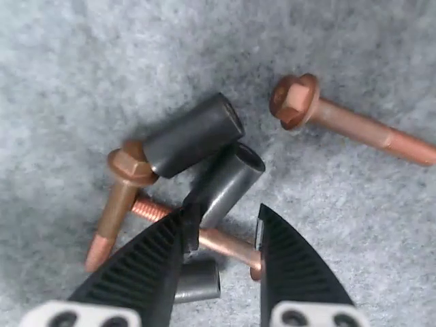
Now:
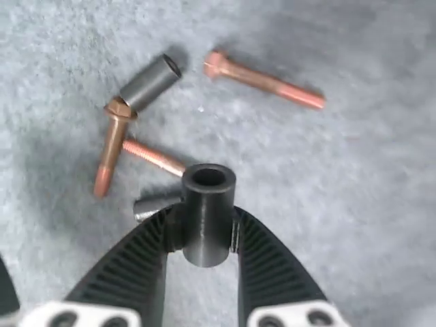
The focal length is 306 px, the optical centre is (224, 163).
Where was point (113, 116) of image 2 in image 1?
[122, 179]
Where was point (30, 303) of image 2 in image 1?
out of view
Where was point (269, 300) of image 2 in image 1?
on the gripper
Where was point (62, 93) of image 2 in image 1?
[30, 130]
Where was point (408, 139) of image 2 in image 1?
out of view
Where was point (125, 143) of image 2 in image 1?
[135, 206]
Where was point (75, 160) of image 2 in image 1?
[54, 221]
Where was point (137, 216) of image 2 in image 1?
hidden
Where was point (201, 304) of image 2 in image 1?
out of view
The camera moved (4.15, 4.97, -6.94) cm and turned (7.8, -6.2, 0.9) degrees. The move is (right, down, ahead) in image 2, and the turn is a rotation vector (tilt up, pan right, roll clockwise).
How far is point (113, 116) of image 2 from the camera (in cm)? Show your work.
Same point in image 1: (122, 179)
Lens distortion: small
Corrected for the turn = (122, 179) rotated by (-7.8, 6.2, -0.9) degrees = (157, 222)
Disparity in y = 222 - 116 = 106 px
Pixels from centre = 222 - 163 = 59 px
Depth = (focal length * move down - pixels from centre * move ahead) / disparity = (306 * 4.97 - 59 * (-6.94)) / 106 = (1520.82 - (-409.46)) / 106 = 1930.28 / 106 = 18.2 cm
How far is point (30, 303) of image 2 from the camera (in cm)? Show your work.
Same point in image 1: out of view, so can't triangulate
Depth: about 26.5 cm
